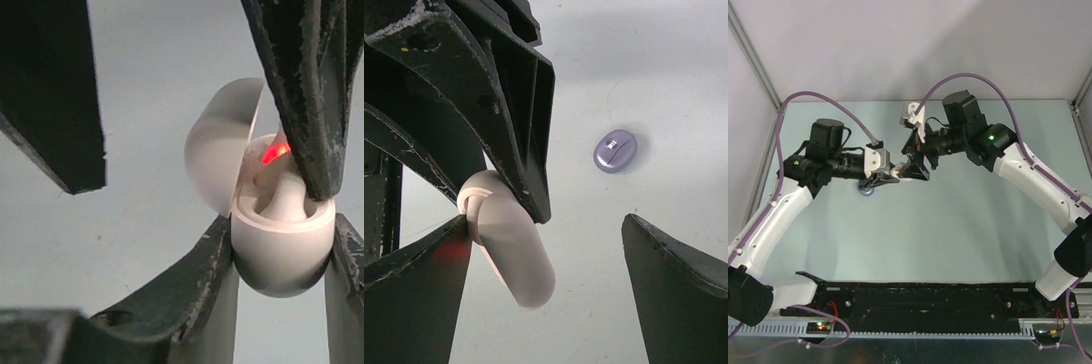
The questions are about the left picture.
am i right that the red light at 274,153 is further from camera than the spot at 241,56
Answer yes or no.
No.
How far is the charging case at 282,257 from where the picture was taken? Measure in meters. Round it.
Close to 0.11 meters.
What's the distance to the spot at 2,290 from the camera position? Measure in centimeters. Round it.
54 centimeters or so.
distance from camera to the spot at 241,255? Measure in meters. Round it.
Depth: 0.11 meters.
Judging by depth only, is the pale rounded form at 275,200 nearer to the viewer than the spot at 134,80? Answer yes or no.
Yes.
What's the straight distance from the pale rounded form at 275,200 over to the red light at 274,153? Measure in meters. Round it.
About 0.01 meters apart.
